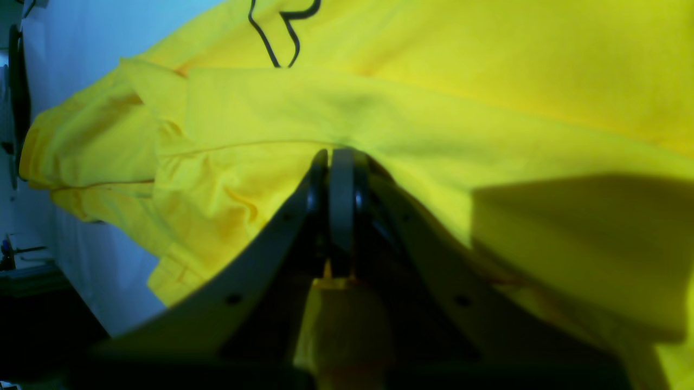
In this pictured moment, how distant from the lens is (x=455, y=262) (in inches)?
2.67

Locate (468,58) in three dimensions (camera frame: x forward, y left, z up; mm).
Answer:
(94, -38, 43)

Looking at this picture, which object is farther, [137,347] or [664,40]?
[664,40]

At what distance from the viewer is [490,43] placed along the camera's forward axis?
0.093 m

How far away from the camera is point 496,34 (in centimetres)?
9.2

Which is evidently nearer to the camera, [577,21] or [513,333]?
[513,333]

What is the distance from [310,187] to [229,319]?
0.047 metres

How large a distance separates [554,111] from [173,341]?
10.3 cm

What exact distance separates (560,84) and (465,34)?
33 mm

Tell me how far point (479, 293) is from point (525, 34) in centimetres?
7.8

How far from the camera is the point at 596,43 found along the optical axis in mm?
79

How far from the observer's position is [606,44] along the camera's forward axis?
78 millimetres

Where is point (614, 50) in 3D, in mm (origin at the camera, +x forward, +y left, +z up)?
(77, -70, 38)

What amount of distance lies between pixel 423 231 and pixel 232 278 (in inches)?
1.85

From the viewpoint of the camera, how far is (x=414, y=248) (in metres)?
0.072

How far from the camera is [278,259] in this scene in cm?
6.9

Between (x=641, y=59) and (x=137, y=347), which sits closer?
(x=137, y=347)

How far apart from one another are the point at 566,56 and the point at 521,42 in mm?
13

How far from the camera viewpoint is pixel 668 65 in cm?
7.1

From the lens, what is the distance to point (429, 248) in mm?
72

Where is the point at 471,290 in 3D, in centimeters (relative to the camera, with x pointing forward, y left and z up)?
(6.1, -2.5, -1.9)
